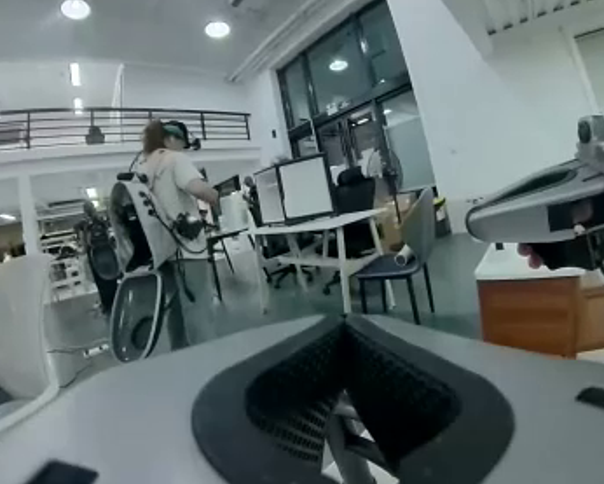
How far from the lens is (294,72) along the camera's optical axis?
539.6 cm

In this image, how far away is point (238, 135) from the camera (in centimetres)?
617.1

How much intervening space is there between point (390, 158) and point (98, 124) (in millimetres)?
5941

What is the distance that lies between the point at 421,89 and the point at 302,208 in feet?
9.708

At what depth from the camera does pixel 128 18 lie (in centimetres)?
373.7

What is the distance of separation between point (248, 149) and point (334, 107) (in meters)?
2.449

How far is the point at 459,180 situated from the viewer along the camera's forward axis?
3.207 meters

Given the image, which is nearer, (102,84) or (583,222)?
(583,222)

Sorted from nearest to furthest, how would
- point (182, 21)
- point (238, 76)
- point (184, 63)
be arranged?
point (182, 21), point (184, 63), point (238, 76)

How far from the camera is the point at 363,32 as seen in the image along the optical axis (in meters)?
3.845

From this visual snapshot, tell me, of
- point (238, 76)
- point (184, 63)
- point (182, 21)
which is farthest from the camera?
point (238, 76)

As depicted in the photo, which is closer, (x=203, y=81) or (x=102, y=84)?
(x=102, y=84)

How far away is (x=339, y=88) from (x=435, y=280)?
4279 millimetres

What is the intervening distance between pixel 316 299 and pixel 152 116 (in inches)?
206.17

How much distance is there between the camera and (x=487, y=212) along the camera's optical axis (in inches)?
6.41

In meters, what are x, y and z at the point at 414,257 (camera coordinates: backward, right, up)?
(-1.375, 0.612, -0.101)

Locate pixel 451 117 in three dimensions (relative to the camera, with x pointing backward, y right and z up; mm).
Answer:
(-3026, 2082, 1691)

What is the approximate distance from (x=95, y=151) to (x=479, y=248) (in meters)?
6.237

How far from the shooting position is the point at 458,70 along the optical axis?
272.3cm

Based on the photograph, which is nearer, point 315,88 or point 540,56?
point 540,56

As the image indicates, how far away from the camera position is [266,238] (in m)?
3.014

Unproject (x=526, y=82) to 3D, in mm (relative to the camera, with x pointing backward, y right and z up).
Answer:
(-2175, 2798, 1893)

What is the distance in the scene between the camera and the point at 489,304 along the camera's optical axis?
3.023 ft
